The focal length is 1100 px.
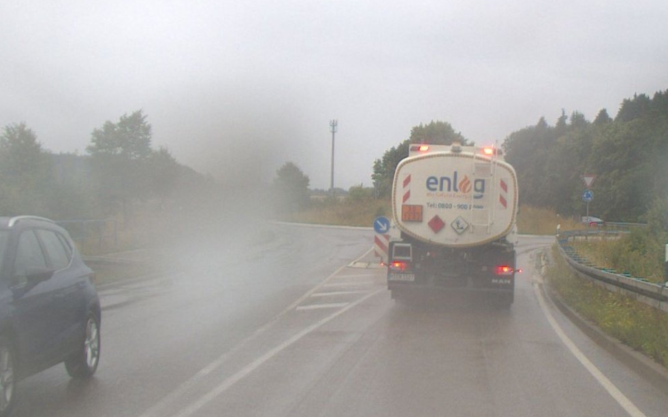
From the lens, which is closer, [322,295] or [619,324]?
[619,324]

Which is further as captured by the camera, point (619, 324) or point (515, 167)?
point (515, 167)

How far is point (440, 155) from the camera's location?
2047 centimetres

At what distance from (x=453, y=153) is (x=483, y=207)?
1.11 metres

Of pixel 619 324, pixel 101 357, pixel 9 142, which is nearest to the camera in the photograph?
pixel 101 357

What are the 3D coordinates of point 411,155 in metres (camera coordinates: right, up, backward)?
(1.46, 0.95, -20.63)

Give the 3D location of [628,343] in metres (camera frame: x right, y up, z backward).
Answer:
(3.74, -1.64, -13.71)

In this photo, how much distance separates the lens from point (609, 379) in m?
11.7

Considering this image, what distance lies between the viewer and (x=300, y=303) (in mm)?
20547

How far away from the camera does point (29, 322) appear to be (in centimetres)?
904

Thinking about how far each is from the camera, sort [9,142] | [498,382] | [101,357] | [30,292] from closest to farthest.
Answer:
[30,292]
[101,357]
[498,382]
[9,142]

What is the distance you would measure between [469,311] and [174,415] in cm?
1215

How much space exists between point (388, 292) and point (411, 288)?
46cm

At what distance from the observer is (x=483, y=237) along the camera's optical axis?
20.4 metres

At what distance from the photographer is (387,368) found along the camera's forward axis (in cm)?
2047

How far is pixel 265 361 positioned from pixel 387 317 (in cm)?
798

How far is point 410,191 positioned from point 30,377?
40.6 feet

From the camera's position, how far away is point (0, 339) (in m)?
8.81

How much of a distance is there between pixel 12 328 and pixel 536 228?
13029 mm

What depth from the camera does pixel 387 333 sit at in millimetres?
20468

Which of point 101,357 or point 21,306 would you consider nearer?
point 21,306

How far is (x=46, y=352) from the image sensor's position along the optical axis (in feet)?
29.7

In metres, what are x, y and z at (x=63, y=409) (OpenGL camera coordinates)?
(-2.15, -1.53, -8.99)
